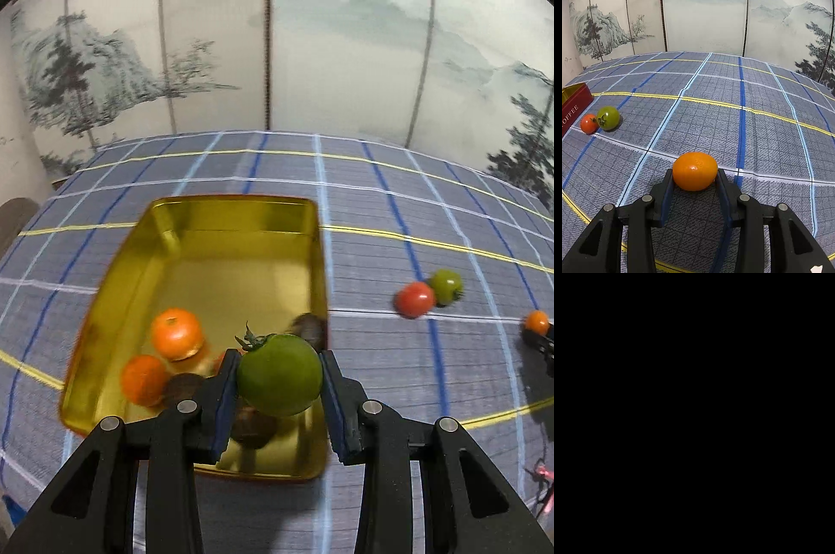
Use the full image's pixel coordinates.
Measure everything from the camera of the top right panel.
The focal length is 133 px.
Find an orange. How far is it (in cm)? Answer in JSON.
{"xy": [695, 171], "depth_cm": 9.9}
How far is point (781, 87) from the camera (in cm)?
25.2
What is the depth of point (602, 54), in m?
0.98
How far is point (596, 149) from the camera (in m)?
0.15
